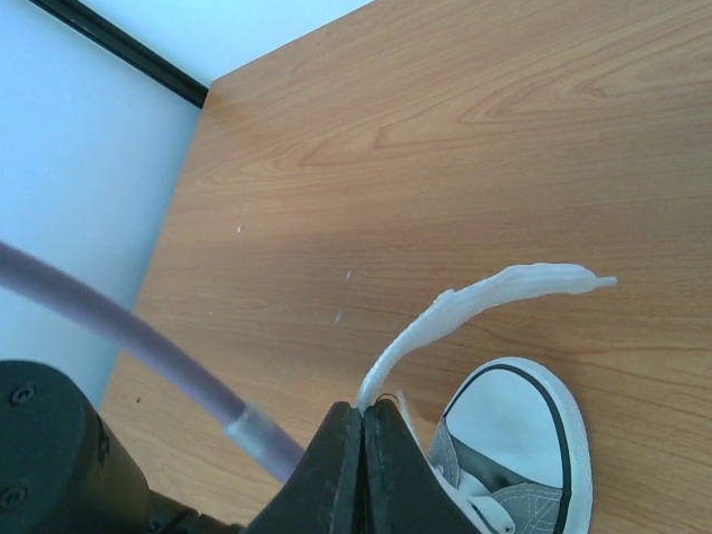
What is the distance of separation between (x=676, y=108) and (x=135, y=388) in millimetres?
638

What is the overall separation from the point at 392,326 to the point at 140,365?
413 mm

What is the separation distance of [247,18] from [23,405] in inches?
24.07

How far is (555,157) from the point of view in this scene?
1.016ft

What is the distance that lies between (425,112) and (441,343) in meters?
0.215

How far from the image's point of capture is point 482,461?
23.5 cm

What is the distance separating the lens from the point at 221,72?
73.1cm

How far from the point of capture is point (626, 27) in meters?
0.306

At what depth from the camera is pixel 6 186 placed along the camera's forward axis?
595 mm

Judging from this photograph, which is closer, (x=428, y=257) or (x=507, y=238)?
(x=507, y=238)

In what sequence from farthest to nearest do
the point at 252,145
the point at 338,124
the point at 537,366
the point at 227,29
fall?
the point at 227,29 > the point at 252,145 > the point at 338,124 > the point at 537,366

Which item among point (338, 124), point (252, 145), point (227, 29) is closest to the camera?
point (338, 124)

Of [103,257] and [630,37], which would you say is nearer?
[630,37]

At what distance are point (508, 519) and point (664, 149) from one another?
23.2 centimetres

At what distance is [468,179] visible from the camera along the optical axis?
35.1cm

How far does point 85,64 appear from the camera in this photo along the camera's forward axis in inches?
26.00

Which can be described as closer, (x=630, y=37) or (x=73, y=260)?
(x=630, y=37)

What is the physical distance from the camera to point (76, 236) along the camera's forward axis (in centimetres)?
65.8

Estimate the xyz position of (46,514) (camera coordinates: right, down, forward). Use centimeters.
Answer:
(-7.0, 5.6, 9.9)

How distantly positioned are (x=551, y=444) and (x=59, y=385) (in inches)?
8.53

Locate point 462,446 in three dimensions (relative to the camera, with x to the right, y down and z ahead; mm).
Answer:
(59, 100, 244)

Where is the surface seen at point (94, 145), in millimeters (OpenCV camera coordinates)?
(-403, -186, 673)

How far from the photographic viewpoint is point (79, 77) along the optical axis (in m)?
0.655
